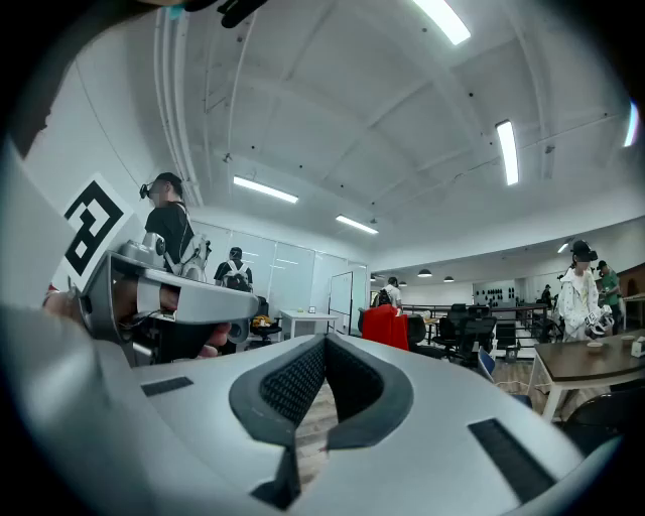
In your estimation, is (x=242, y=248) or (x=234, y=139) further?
(x=242, y=248)

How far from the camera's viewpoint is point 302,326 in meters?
3.797

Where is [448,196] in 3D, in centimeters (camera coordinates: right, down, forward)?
(324.8, -165.0, 316.4)

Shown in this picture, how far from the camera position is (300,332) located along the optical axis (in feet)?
12.276

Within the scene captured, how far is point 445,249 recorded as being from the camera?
326.8 cm

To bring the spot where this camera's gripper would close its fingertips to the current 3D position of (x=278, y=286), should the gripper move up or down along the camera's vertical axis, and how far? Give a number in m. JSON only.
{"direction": "down", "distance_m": 0.654}

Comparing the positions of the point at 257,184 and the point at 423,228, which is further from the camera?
the point at 423,228

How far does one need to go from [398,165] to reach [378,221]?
7.116 ft

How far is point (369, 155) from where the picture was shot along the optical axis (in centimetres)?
265.3

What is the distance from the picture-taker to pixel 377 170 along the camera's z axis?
2.992m

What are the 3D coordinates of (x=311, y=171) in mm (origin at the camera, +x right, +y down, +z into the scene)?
(-304, -2020, 3233)

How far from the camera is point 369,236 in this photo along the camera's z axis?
18.178ft

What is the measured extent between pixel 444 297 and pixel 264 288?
24.953 feet

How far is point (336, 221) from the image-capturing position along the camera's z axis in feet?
15.792

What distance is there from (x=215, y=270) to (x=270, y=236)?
5.166 feet

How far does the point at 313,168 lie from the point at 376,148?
4.639ft

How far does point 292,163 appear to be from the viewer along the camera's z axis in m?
3.024

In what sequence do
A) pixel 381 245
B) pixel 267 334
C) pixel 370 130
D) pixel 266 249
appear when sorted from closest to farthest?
pixel 370 130
pixel 267 334
pixel 266 249
pixel 381 245

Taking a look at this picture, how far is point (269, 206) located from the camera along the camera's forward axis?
383.5 centimetres

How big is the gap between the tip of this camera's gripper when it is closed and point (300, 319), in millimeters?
2848

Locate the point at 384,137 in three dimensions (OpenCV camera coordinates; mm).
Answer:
(1072, -2192, 2209)

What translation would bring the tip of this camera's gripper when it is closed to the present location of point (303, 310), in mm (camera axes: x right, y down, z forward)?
(-562, 1349, 3833)

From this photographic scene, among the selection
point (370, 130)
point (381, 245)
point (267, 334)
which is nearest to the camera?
point (370, 130)

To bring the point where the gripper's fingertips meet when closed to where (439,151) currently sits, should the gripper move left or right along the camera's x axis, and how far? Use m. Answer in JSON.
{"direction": "right", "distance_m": 2.228}

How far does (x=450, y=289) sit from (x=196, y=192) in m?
9.529

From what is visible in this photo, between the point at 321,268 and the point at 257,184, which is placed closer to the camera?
the point at 257,184

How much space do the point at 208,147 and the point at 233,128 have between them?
0.601 metres
